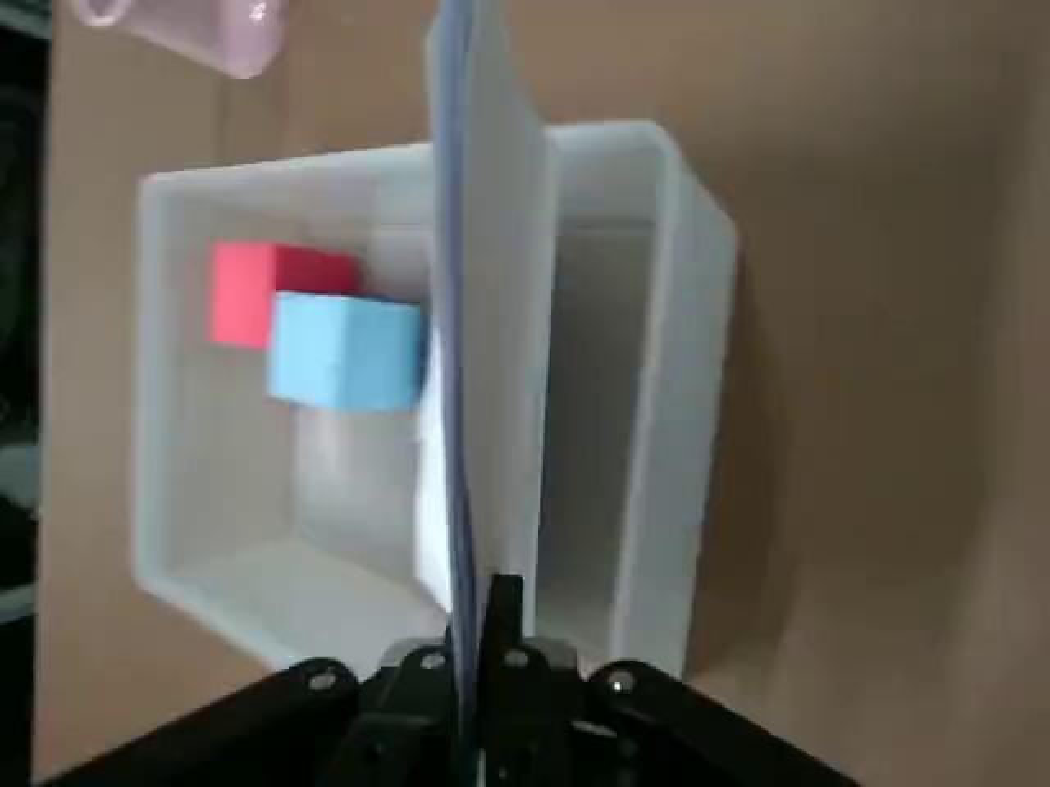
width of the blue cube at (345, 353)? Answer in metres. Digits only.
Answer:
0.060
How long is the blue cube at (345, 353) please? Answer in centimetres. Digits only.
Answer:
8.5
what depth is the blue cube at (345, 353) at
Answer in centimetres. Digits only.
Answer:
33.4
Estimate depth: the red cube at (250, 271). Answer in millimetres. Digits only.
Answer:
374
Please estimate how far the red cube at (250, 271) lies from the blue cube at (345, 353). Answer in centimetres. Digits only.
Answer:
9.4
